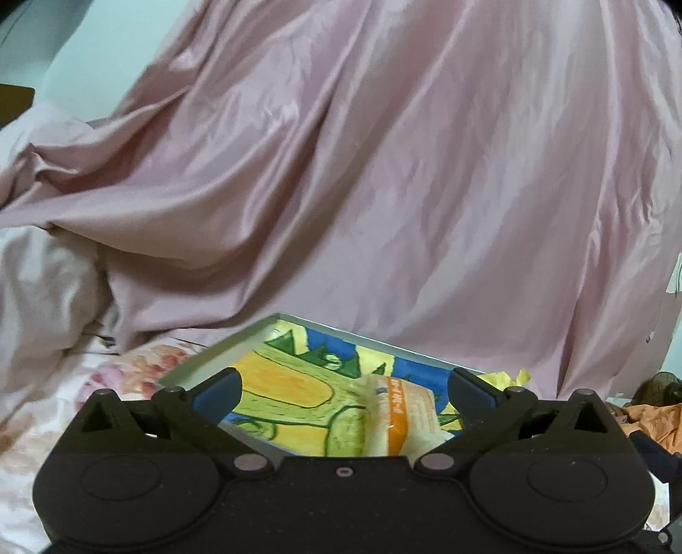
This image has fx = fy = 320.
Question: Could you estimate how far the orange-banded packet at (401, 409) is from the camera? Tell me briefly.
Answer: It's roughly 22.0 centimetres from the lens.

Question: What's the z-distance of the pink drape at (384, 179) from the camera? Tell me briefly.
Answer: Estimated at 48.5 centimetres.

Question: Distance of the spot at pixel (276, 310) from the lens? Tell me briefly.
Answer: 48.6 centimetres or so.

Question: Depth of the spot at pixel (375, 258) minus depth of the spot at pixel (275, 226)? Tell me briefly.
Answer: 8.9 centimetres more distance.

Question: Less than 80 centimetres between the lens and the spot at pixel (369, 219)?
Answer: Yes.

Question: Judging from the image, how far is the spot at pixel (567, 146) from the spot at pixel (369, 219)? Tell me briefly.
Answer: Around 34.9 centimetres.

